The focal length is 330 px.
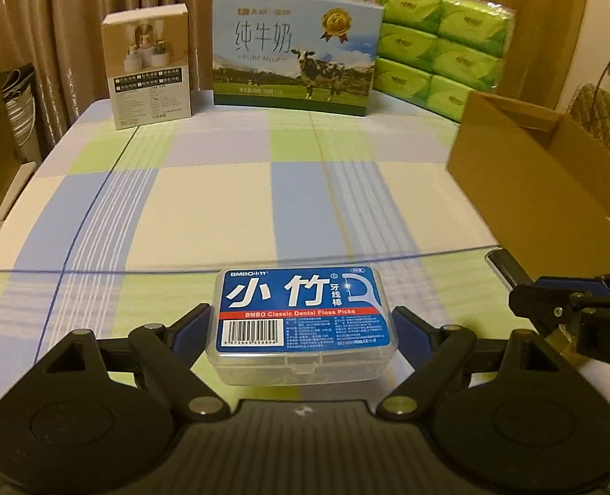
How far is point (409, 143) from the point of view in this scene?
0.49 meters

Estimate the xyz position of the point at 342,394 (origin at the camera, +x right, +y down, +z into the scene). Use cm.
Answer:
(2.6, 10.3, 21.4)

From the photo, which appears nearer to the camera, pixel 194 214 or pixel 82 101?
pixel 194 214

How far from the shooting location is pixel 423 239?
1.117 ft

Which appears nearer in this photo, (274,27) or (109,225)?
(109,225)

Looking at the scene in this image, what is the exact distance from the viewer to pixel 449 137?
52.7cm

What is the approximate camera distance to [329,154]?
0.44m

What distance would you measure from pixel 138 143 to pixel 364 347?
445 mm

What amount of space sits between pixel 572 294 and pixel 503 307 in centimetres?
16.2

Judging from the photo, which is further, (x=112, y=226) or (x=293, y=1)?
(x=293, y=1)

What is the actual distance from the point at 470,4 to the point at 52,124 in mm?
1603

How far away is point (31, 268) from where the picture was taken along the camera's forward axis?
0.842 feet

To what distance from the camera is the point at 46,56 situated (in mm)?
887

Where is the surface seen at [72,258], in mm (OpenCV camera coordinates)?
(-234, 14, 275)

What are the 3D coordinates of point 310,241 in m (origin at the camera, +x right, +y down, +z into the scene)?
(0.006, -0.006, 0.325)

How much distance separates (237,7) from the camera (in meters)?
0.41

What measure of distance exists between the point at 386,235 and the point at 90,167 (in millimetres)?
391

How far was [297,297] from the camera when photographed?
0.14 meters

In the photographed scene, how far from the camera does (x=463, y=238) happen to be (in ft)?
1.14

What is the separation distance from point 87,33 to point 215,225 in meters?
1.34

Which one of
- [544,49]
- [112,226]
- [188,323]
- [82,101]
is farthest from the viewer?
[82,101]

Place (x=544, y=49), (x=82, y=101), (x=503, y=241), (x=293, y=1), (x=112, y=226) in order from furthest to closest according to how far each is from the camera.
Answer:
1. (x=82, y=101)
2. (x=544, y=49)
3. (x=293, y=1)
4. (x=503, y=241)
5. (x=112, y=226)

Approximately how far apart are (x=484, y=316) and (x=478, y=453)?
0.27m
